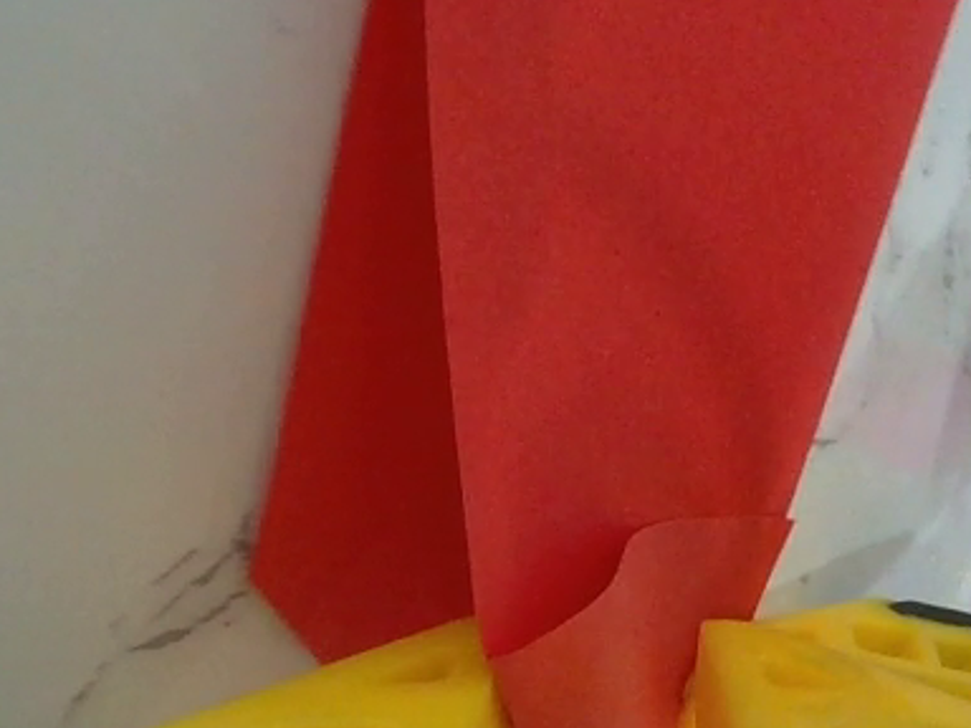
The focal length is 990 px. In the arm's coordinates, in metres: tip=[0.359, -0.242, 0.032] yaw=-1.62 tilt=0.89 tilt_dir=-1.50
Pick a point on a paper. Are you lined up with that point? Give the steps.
Paper: pixel (656, 140)
Going straight down, the gripper lands at: (566, 644)
Error right in the image ≈ 0.031 m
Error up in the image ≈ 0.044 m
Image right, in the arm's axes = (cos(yaw), sin(yaw)) = (cos(-1.62), sin(-1.62)) = (-0.049, -0.999)
Image up, in the arm's axes = (-sin(yaw), cos(yaw)) = (0.999, -0.049)
Move = error right · image right + error up · image up = 0.031 · (-0.049, -0.999) + 0.044 · (0.999, -0.049) = (0.042, -0.033) m
Goal = tip + move = (0.359, -0.242) + (0.042, -0.033) = (0.401, -0.275) m
Length of the move = √(0.042² + (-0.033)²) = 0.053 m
Lined up (within 0.02 m)? 0.053 ≥ 0.02, so no
